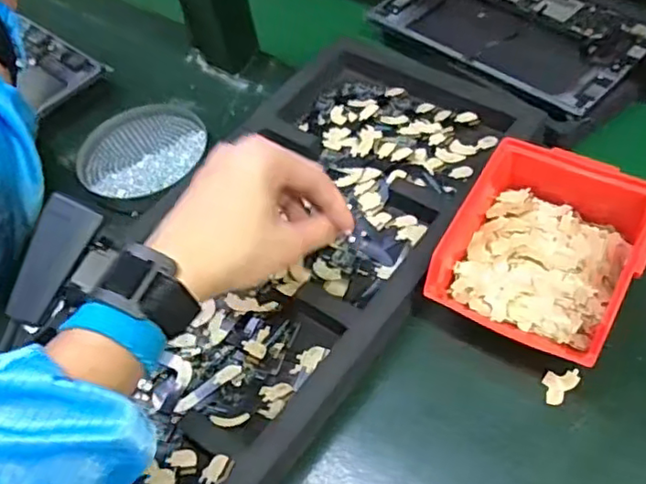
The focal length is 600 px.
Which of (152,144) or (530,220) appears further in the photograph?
(152,144)

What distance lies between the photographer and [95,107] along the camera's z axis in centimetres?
61.7

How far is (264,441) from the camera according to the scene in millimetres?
365

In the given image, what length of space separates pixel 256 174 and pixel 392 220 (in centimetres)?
14.8

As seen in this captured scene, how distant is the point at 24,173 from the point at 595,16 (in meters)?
0.537

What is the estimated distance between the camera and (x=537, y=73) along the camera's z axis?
547 millimetres

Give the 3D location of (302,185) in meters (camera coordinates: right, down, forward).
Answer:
(-0.012, -0.035, 0.390)

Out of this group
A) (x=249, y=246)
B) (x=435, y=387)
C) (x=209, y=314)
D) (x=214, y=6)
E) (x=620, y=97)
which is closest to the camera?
(x=249, y=246)

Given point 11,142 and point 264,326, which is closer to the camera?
point 264,326

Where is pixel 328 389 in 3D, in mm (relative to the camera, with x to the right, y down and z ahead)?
(4, 95, 382)

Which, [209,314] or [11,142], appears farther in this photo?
[11,142]

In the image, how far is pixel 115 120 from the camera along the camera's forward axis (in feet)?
1.954

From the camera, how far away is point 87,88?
62.9cm

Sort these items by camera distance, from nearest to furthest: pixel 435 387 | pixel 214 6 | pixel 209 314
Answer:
pixel 435 387, pixel 209 314, pixel 214 6

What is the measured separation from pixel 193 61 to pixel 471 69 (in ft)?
0.931

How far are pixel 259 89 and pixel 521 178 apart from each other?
0.291m

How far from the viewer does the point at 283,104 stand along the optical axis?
0.559 m

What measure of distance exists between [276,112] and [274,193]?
19.7 cm

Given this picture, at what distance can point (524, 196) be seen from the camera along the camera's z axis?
0.443 metres

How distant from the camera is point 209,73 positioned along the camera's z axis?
2.105 feet

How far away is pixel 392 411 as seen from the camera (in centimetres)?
39.4

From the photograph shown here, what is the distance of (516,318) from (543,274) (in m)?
0.040

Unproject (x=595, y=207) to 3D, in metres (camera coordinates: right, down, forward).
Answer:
(0.203, -0.026, 0.429)
